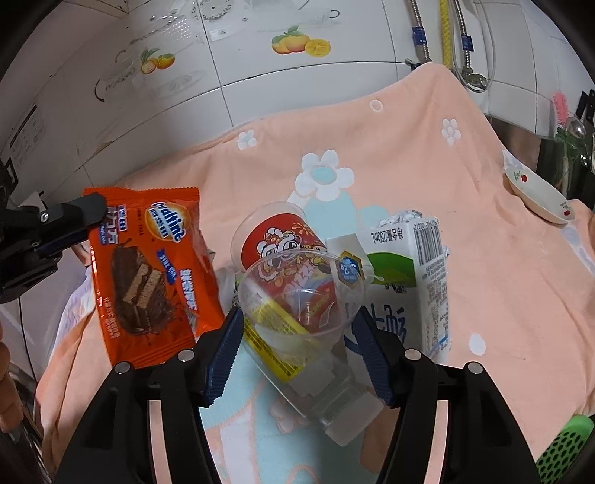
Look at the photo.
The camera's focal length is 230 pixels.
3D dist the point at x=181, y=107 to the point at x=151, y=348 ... 14.7 inches
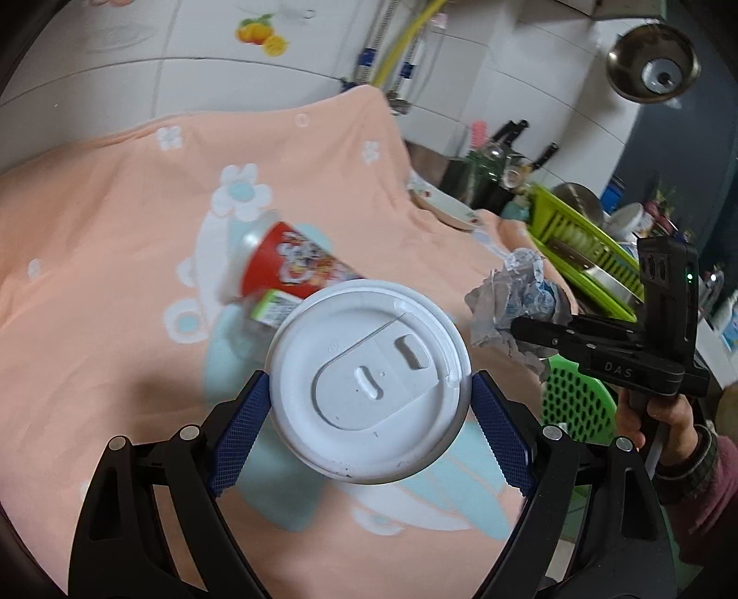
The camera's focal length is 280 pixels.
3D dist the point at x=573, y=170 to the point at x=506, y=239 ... 16.3 inches
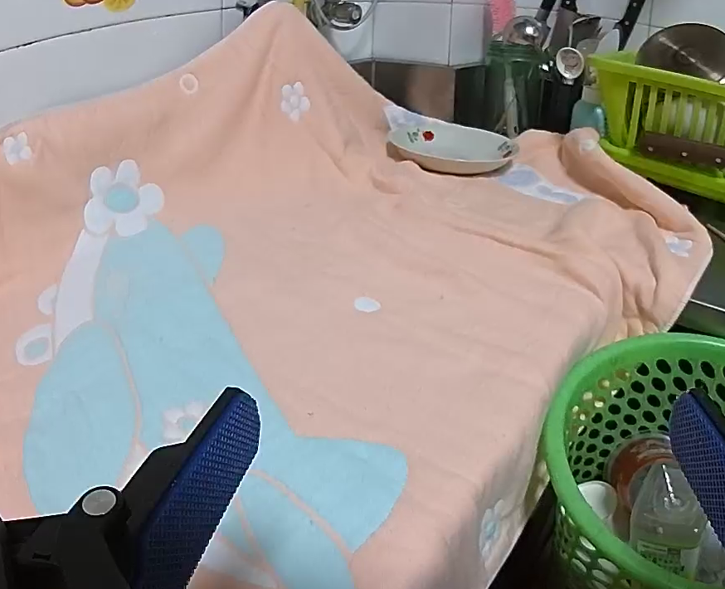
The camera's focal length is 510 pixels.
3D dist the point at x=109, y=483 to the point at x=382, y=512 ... 6.3 inches
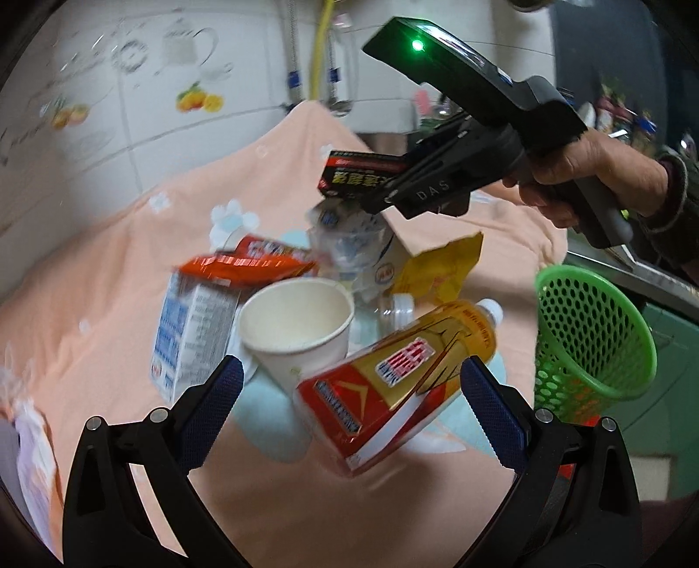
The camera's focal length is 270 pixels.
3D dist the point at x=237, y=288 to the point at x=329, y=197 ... 4.4 inches
